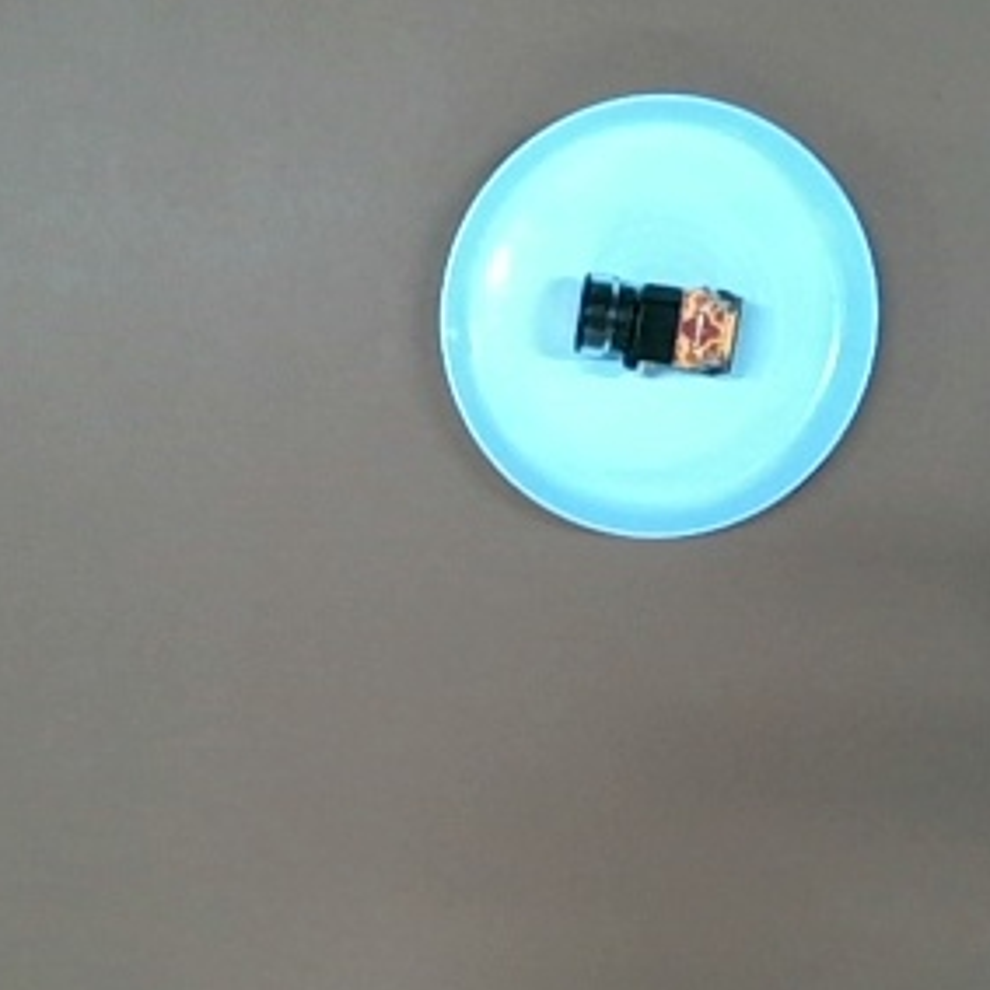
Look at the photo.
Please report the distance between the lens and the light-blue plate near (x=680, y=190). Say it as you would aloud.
five hundred seventy-seven millimetres
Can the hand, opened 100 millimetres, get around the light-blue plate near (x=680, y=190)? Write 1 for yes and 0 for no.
0
